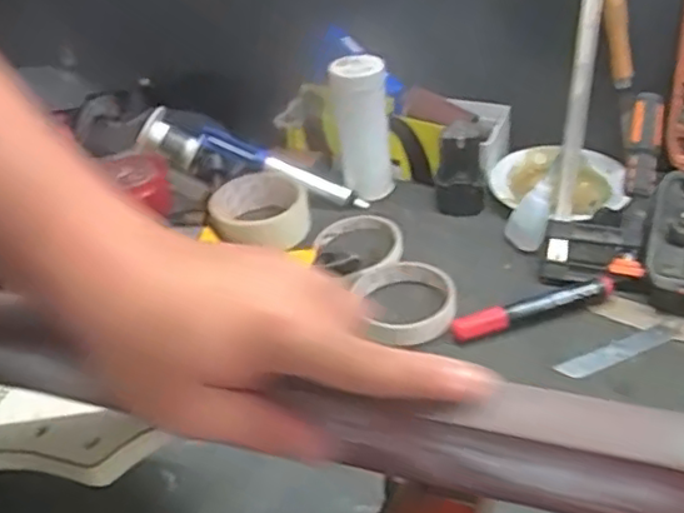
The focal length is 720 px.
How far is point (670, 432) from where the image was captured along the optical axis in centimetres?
26.9

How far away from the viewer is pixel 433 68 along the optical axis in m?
0.798

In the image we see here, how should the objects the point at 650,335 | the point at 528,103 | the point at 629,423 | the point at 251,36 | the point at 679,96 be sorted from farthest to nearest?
the point at 251,36 > the point at 528,103 > the point at 679,96 > the point at 650,335 > the point at 629,423

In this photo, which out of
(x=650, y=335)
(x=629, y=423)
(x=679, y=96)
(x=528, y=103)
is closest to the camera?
(x=629, y=423)

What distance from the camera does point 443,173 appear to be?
672 millimetres

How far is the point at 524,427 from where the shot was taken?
0.283 meters

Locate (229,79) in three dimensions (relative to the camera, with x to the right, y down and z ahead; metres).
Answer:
(-0.140, -0.226, 0.924)

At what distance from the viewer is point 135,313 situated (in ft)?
1.066

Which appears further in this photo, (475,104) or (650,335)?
(475,104)

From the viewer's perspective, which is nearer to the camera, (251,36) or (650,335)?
(650,335)

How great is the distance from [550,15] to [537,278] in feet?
0.883

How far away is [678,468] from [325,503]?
0.250 meters

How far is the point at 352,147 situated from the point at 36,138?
437mm

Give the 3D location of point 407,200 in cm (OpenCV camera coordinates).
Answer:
(6.7, -5.7, 72.5)

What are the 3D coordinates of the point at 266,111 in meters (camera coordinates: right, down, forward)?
(-0.093, -0.185, 0.923)

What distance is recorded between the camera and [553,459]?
283 mm

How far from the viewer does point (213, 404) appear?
31.8cm

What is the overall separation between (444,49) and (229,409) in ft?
1.869

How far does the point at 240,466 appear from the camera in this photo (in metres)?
0.484

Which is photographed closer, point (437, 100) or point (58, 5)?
point (437, 100)

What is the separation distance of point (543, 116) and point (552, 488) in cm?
52.7

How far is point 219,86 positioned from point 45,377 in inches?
23.24

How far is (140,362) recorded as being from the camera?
1.067ft
